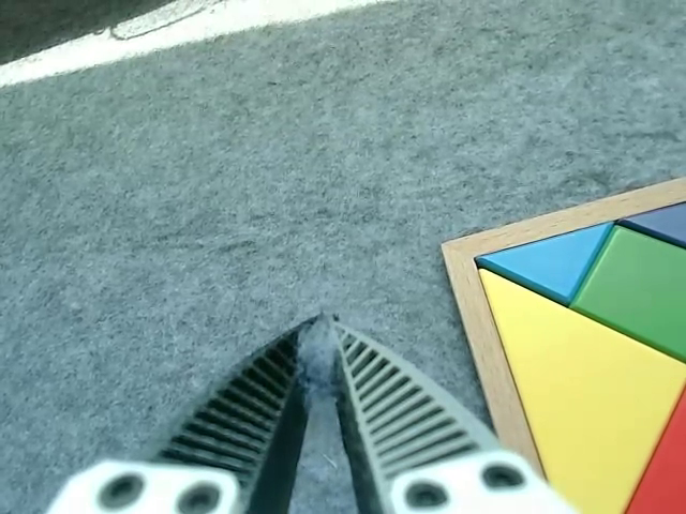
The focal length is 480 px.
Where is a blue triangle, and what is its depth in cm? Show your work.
Location: (551, 267)
Endpoints: (544, 240), (560, 302)
Span in the image = sqrt((560 - 544)**2 + (302 - 240)**2) = 64 px
Actual span ~ 2.3 cm
Depth = focal length * actual span / span in the image = 480 * 2.3 / 64 = 17.2 cm
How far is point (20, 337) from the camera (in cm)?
23.4
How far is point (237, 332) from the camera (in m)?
0.199
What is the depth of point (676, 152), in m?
0.180
